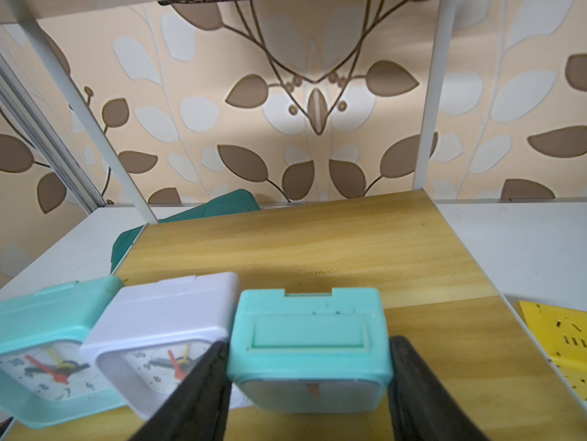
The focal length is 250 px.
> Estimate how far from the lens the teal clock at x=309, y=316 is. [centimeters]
9.4
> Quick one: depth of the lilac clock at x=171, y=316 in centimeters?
10.6
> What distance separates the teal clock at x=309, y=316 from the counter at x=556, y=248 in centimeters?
47.6
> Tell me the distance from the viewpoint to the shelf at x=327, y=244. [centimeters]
20.8
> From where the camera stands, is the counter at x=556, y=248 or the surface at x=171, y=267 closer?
surface at x=171, y=267
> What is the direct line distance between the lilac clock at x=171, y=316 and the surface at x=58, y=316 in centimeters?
5.6
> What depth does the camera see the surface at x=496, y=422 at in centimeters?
10.8
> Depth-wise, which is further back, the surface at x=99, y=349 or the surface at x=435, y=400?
surface at x=99, y=349
